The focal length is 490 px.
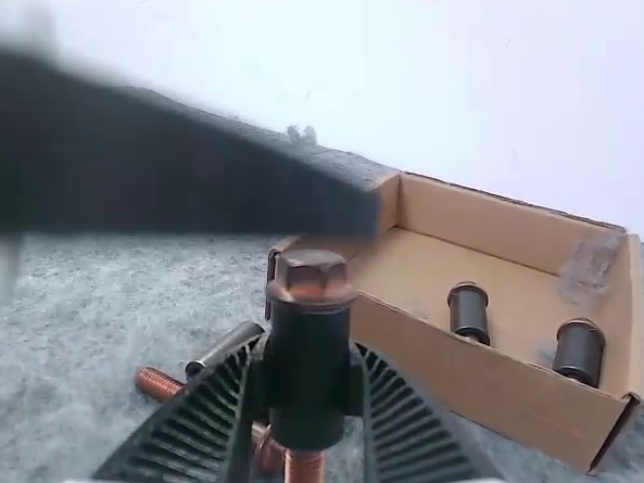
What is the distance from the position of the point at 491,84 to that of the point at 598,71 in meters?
0.081

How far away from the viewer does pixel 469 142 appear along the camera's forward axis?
0.453 meters

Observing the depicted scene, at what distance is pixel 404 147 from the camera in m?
0.489

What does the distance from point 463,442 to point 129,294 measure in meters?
0.220

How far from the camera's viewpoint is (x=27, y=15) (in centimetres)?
75.4

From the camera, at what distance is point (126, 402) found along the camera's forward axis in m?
0.202

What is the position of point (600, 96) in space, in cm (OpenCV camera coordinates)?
(21.7, -11.4, 38.4)

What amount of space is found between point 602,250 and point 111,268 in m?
0.293

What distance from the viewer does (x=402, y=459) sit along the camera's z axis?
85 mm

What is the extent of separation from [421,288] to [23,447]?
20.9 cm

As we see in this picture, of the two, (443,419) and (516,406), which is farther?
(516,406)

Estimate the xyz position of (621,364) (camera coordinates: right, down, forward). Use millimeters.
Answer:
(119, 49, 194)

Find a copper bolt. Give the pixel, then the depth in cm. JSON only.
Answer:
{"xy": [310, 277], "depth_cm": 11.2}

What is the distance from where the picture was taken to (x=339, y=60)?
493mm

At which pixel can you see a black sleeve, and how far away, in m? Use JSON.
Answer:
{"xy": [305, 394], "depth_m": 0.115}

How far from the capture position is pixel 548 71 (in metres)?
0.397

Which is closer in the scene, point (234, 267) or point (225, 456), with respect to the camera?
point (225, 456)

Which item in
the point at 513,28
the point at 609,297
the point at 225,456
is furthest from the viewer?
the point at 513,28

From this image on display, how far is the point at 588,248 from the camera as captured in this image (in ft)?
0.992
